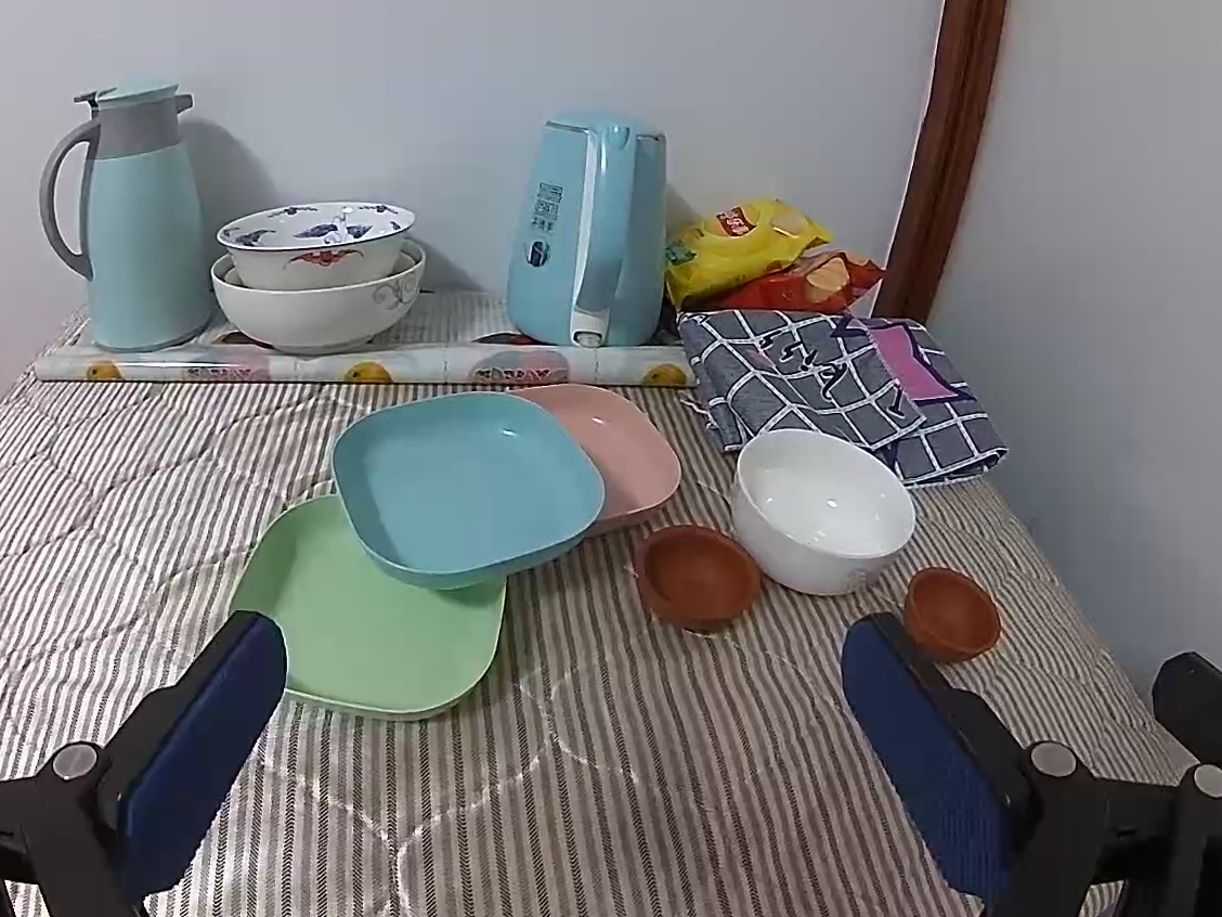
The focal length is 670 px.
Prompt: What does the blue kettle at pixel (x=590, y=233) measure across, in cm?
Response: 13.0

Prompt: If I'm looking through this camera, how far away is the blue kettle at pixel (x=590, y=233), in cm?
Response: 48.5

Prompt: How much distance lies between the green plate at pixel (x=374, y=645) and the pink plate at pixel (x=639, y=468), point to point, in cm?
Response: 22.1

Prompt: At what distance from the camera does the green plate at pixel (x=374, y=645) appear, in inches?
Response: 13.0

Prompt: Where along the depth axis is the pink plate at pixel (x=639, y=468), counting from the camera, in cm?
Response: 46.4

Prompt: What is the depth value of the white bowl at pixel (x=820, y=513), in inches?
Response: 16.9

